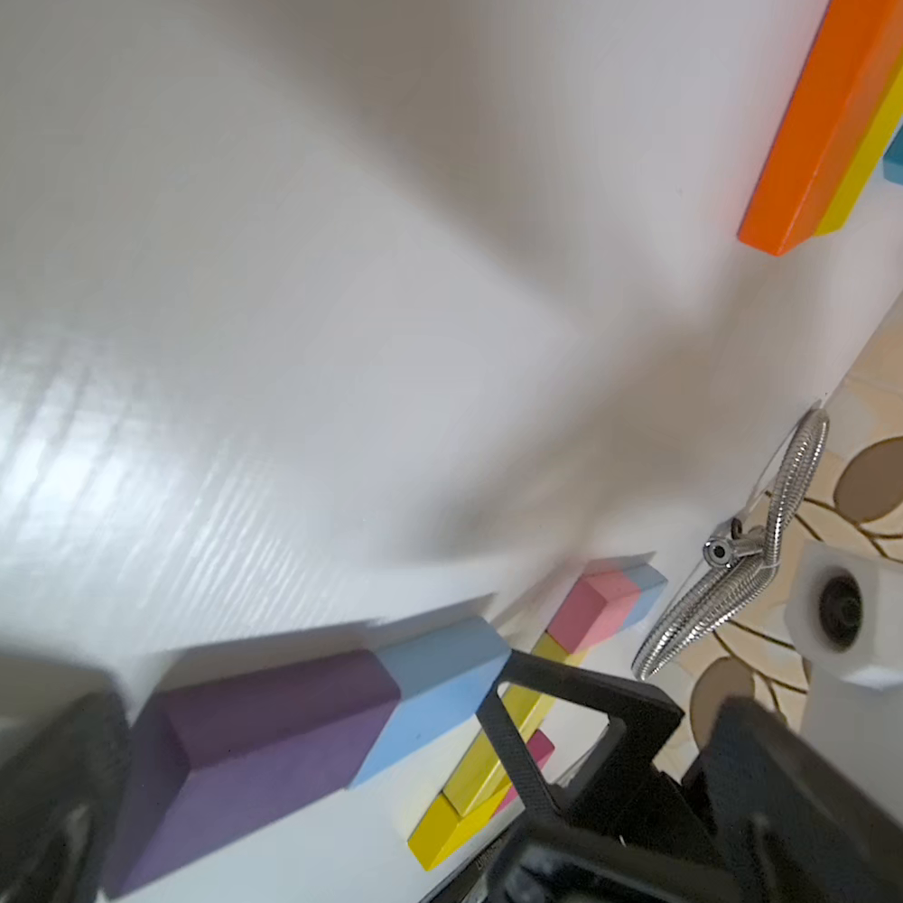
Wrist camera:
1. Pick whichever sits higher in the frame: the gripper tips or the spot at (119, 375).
The spot at (119, 375)
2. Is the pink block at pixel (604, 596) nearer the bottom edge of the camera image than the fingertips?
No
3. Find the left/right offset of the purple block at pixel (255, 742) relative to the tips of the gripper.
Left by 29 mm
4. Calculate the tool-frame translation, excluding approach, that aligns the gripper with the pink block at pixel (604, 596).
Right by 80 mm and down by 106 mm
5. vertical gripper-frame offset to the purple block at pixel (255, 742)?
Down by 11 mm
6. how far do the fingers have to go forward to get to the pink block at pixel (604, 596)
Approximately 132 mm
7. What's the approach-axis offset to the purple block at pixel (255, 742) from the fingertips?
Approximately 5 mm
